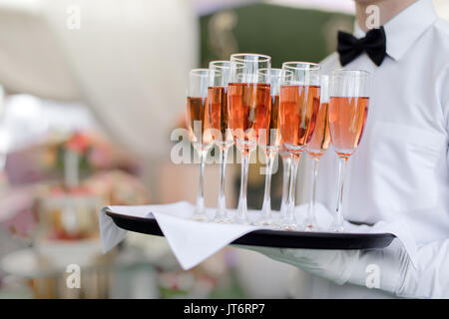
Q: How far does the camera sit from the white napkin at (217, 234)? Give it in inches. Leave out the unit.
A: 35.0
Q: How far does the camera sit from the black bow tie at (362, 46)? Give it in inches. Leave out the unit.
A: 46.9
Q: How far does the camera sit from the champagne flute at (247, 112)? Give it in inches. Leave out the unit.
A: 37.2
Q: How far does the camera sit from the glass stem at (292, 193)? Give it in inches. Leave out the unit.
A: 39.0
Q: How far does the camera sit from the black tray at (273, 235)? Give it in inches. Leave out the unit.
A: 35.4
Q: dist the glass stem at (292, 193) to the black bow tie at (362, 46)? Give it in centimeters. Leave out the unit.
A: 32.9
